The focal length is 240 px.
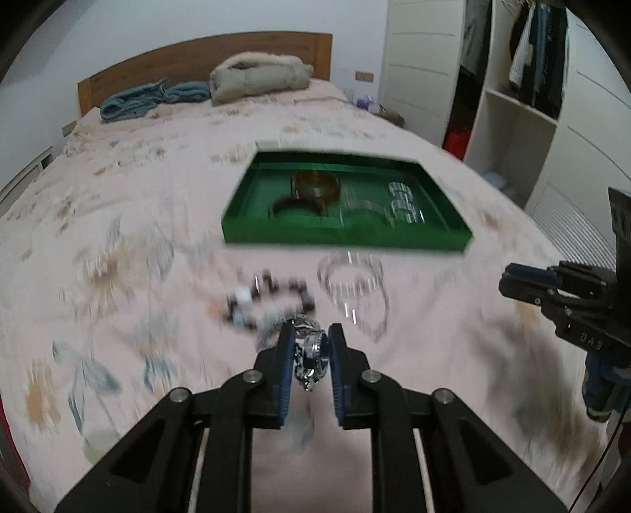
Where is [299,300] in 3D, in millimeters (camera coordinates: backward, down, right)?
(-212, 30, -11)

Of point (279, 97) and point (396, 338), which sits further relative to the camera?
point (279, 97)

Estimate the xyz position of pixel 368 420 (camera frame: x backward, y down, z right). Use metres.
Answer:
(-0.061, 0.047, 0.017)

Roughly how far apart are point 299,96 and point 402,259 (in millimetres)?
1159

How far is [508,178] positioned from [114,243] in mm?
1977

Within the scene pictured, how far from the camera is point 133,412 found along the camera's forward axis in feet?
0.398

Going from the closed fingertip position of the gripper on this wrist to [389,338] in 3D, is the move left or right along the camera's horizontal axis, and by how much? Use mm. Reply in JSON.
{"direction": "right", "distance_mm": 66}

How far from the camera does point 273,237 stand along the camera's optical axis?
0.253m

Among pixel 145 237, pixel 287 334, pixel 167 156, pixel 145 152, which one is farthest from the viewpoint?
pixel 145 152

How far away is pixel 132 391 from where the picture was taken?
13.3 centimetres

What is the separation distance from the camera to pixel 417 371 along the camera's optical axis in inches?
6.77

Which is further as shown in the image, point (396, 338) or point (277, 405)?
point (396, 338)

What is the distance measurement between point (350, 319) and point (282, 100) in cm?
117.8

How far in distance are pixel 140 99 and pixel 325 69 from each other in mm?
1236

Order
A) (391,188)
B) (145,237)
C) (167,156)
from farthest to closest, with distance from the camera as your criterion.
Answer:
(167,156)
(391,188)
(145,237)

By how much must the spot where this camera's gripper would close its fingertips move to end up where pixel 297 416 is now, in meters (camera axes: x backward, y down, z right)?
(-0.014, 0.070, -0.010)

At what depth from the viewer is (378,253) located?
10.24 inches

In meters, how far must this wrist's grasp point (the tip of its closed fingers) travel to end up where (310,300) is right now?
0.081

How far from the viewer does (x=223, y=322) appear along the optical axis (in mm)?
190

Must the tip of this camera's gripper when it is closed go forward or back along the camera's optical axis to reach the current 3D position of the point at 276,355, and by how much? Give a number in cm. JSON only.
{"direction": "back", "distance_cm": 4.2}

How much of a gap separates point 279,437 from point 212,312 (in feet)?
0.387

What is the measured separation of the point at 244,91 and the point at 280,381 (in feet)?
4.227

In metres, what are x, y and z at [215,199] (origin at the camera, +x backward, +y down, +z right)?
(-0.318, -0.094, -0.139)

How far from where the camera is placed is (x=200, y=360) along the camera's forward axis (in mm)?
165

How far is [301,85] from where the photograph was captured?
1.021 meters

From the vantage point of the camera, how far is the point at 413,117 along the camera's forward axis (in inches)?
54.15

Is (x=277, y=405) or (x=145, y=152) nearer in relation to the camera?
(x=277, y=405)
